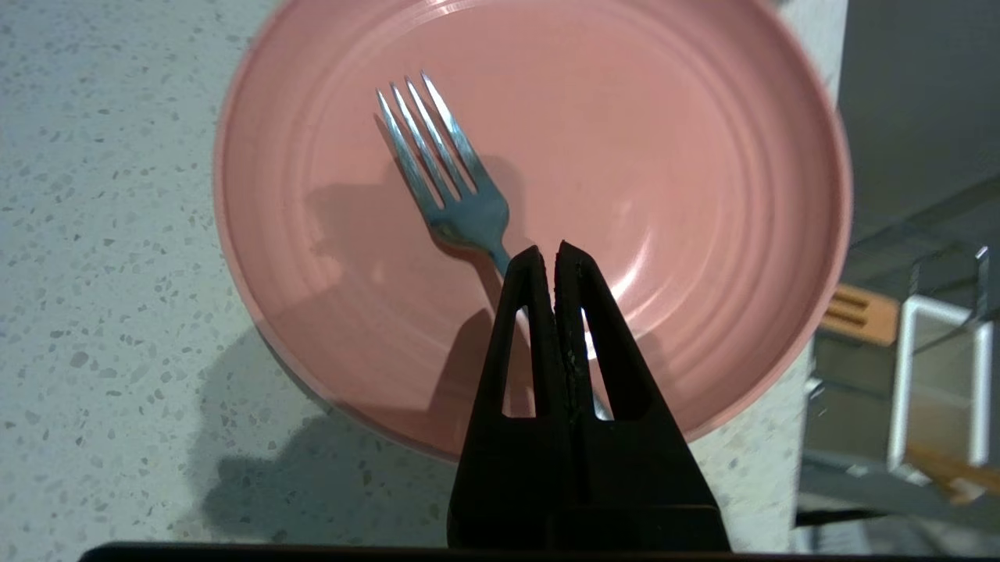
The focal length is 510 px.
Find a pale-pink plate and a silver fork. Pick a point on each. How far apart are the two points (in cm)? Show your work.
Pale-pink plate: at (665, 155), depth ≈ 18.5 cm
Silver fork: at (446, 172), depth ≈ 18.0 cm
Difference in the image plane ≈ 8.0 cm
Depth difference = 18.5 - 18.0 = 0.5 cm
Distance = sqrt(difference in the image plane^2 + depth difference^2) = sqrt(8.0^2 + 0.5^2) = 8.0 cm
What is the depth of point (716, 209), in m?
0.179
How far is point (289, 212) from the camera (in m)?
0.171
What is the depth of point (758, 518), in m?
0.160
